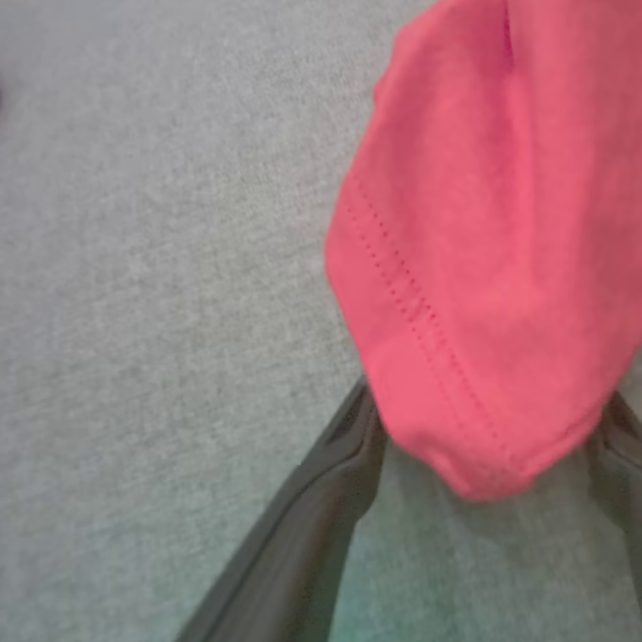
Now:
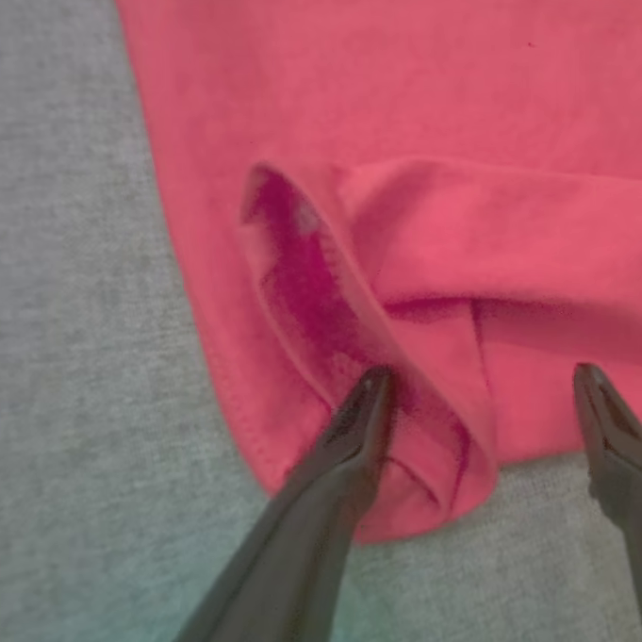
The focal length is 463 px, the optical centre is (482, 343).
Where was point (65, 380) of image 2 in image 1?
[355, 69]
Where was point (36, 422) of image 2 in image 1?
[342, 86]
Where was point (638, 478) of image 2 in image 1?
on the gripper
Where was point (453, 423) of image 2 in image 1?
moved
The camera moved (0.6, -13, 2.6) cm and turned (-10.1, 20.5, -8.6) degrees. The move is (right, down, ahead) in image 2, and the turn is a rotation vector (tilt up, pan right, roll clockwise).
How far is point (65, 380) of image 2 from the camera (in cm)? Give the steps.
Match in image 1: (355, 69)
Lens distortion: too large to triangulate
Estimated depth ≈ 8.5 cm
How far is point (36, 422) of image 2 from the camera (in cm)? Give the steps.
Match in image 1: (342, 86)
Lens distortion: too large to triangulate
Estimated depth ≈ 8.2 cm
